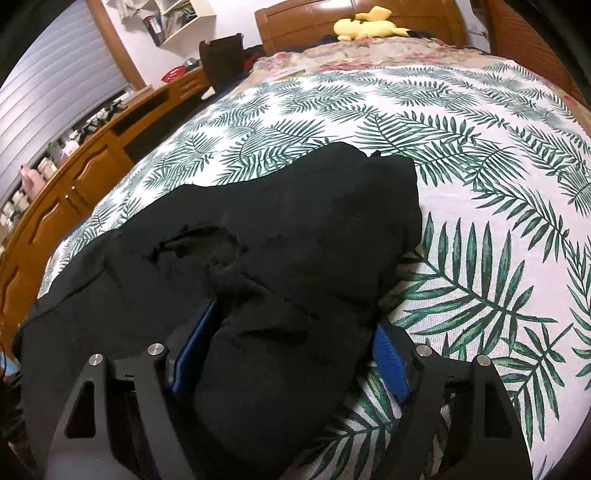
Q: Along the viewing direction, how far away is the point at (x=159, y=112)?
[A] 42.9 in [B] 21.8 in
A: [A]
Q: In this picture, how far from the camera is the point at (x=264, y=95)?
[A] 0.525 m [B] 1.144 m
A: [A]
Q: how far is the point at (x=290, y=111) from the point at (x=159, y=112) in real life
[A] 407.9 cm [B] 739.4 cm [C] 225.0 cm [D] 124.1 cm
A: [D]
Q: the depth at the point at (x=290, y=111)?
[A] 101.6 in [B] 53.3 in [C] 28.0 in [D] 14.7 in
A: [D]
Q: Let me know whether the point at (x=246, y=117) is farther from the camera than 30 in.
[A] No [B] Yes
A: [A]
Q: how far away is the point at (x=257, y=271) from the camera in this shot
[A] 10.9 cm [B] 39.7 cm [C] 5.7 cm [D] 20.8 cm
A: [A]
